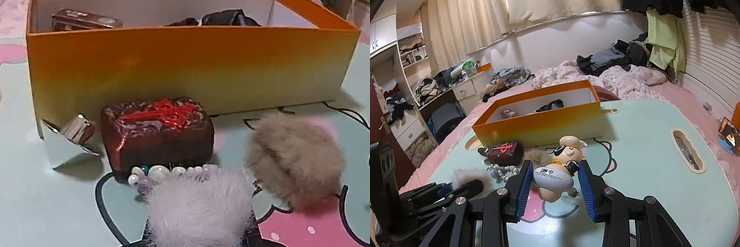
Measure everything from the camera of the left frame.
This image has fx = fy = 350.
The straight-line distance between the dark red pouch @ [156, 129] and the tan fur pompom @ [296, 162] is 73 mm.
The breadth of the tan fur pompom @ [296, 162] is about 55 mm.
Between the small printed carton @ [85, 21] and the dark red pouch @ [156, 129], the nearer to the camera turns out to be the dark red pouch.
